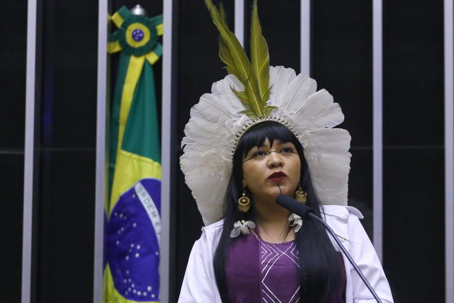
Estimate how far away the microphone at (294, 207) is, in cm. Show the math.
Edge pixels: (276, 198), (309, 215)
Actual span across the line of sight ≈ 12.0 cm
Apparent span = √((309 − 276)² + (215 − 198)²) = 37 px
Focal length ≈ 680 px
Distance = focal length × actual span / apparent span = 680 × 12.0 / 37 = 220.5 cm
